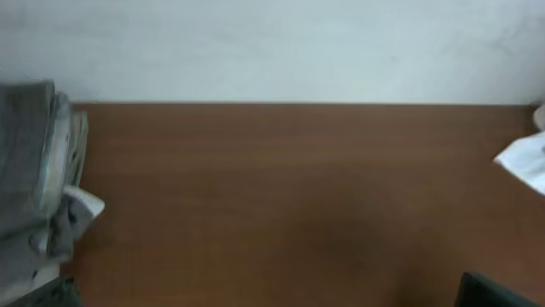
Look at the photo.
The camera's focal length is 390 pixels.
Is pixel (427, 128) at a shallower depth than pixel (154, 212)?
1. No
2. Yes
1.
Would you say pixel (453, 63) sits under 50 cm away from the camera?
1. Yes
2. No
2.
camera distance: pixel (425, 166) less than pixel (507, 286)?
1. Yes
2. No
2.
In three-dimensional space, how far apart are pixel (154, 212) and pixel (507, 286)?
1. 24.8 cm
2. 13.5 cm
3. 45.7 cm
3.
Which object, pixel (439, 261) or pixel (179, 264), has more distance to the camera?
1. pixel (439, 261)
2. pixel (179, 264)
1.
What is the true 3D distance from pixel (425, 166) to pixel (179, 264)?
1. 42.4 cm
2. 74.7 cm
1.
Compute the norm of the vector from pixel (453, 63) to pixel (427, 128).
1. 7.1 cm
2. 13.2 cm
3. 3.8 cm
2.
